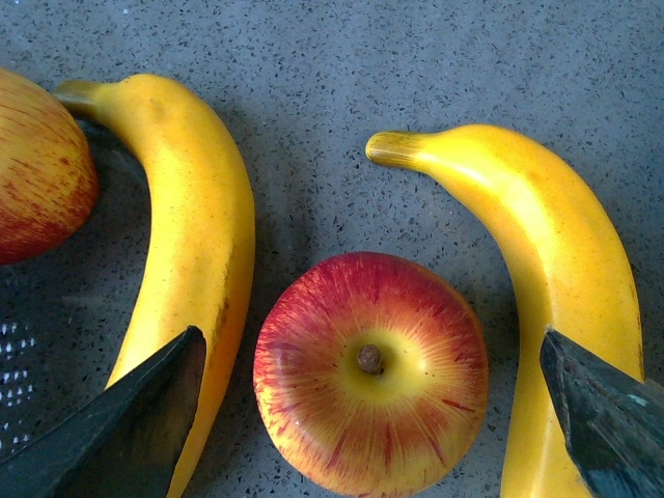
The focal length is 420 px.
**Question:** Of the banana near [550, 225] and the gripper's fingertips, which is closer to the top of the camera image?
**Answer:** the banana near [550, 225]

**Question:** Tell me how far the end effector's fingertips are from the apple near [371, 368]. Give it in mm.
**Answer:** 14 mm

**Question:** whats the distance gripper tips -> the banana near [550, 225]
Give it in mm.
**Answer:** 92 mm

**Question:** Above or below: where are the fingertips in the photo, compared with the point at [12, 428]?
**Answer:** above

